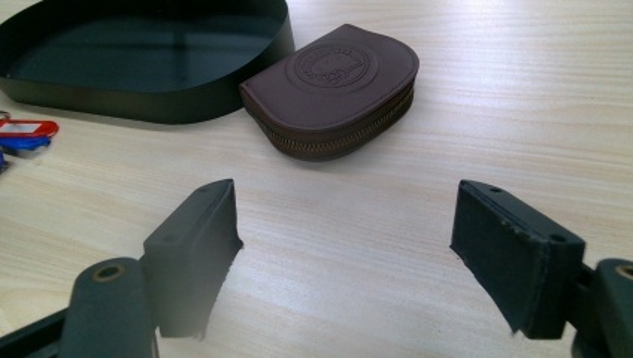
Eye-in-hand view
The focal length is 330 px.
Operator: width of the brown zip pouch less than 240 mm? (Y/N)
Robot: Y
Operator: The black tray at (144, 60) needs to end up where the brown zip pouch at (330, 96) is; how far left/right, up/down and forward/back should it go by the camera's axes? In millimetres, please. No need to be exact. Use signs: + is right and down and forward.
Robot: 163, 58, -101
